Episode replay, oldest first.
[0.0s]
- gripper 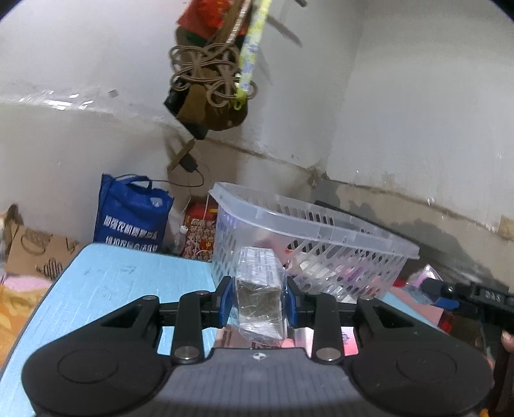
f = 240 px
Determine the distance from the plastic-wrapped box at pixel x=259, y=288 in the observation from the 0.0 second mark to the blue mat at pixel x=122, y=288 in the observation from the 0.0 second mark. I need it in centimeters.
Roughly 18.4 cm

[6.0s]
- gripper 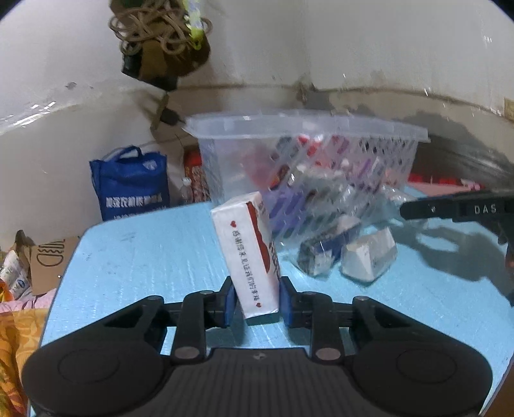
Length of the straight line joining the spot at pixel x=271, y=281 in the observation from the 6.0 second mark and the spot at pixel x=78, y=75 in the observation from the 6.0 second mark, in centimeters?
Roughly 88.9 cm

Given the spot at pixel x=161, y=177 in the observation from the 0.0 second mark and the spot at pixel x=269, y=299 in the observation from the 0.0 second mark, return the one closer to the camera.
The spot at pixel x=269, y=299 in the observation from the 0.0 second mark

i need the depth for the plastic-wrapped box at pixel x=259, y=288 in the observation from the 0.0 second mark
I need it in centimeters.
Roughly 13.8 cm

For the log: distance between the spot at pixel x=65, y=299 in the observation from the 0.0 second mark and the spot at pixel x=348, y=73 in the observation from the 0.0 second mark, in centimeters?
Roughly 171.8 cm

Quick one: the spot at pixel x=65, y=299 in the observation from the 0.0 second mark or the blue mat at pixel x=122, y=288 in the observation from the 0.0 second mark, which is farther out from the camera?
The blue mat at pixel x=122, y=288 in the observation from the 0.0 second mark

